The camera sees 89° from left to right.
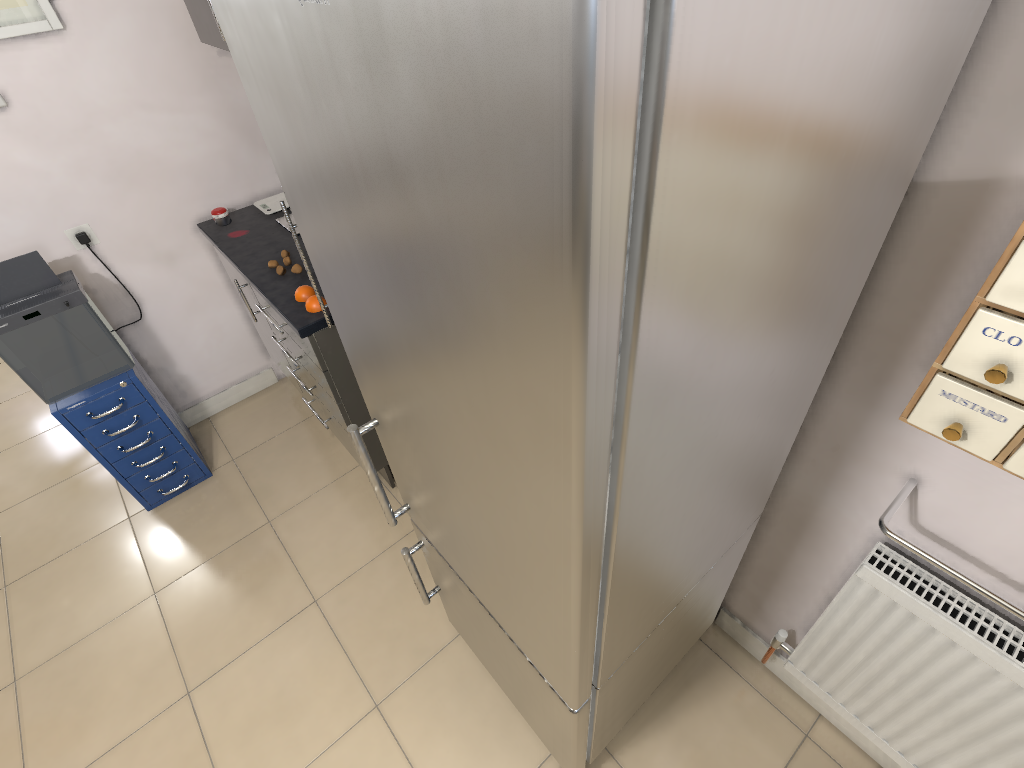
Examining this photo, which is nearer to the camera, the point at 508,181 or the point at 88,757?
the point at 508,181

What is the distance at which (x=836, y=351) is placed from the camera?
953 mm

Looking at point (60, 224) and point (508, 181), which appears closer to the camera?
point (508, 181)

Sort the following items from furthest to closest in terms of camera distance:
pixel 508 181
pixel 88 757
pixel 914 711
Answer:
pixel 88 757 → pixel 914 711 → pixel 508 181

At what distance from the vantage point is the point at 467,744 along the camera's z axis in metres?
1.547

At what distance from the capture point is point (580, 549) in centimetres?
57.7

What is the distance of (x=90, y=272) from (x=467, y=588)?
1.999 m

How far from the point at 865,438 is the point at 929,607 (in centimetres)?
32.0

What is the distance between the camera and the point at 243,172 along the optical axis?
2235 millimetres

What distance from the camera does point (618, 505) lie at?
0.586 metres

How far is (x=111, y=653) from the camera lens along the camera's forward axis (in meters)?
1.826

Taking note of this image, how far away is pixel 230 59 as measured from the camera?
201.7cm

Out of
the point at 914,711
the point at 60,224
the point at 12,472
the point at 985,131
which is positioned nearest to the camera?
the point at 985,131

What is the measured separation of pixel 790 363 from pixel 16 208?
2467 millimetres

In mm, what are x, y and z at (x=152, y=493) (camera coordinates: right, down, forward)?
(-1537, 468, 2229)

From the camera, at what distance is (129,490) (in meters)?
2.157

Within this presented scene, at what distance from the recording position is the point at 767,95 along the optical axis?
0.371 meters

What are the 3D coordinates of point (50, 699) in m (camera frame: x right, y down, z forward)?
(-1.532, 1.047, 1.730)

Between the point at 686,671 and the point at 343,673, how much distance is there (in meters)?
1.109

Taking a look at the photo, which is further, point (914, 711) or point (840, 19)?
point (914, 711)

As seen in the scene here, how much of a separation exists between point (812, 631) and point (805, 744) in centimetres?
50.9

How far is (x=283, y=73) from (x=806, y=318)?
69.6 cm

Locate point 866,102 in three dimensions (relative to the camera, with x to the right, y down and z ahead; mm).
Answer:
(332, -264, 488)
